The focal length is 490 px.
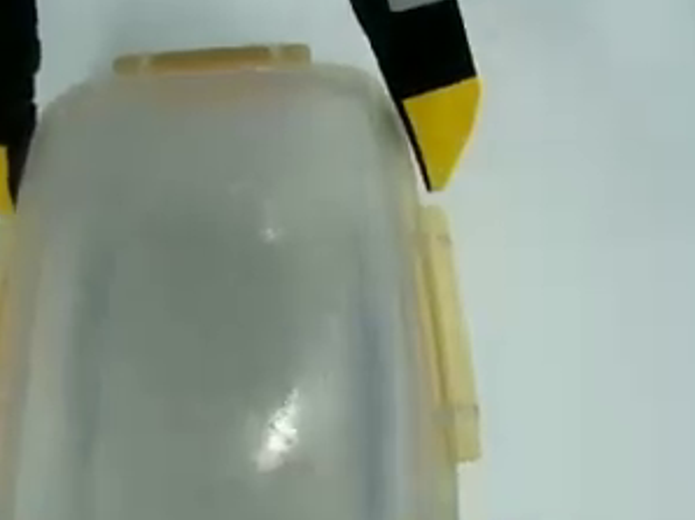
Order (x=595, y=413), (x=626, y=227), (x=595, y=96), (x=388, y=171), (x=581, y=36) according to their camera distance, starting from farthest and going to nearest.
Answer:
(x=581, y=36)
(x=595, y=96)
(x=626, y=227)
(x=595, y=413)
(x=388, y=171)

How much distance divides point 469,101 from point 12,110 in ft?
0.407

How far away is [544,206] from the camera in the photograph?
22.7 centimetres

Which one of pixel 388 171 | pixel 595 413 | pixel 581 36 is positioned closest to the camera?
pixel 388 171

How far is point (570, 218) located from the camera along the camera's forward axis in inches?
8.92

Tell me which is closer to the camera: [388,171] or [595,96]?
[388,171]

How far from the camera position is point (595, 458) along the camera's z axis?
0.579 feet

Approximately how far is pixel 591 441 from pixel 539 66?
0.215 meters

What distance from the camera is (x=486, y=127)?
24.4cm

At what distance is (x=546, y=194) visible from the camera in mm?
231

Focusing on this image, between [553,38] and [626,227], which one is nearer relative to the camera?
[626,227]

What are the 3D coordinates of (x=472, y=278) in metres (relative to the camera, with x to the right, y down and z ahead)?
(0.052, 0.007, 0.202)

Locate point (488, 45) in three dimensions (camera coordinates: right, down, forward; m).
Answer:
(0.094, -0.131, 0.279)

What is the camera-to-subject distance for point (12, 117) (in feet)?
0.356

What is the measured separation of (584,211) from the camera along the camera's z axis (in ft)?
0.757

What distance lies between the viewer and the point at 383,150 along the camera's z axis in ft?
0.524

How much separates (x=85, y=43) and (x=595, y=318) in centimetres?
30.3

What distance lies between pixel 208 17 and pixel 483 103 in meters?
0.161

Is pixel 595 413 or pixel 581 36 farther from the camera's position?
pixel 581 36

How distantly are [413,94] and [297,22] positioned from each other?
0.564ft

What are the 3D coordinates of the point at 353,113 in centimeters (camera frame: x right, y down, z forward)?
(0.4, -4.9, 16.2)

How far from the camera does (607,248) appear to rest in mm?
223

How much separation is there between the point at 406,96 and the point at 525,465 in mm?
138
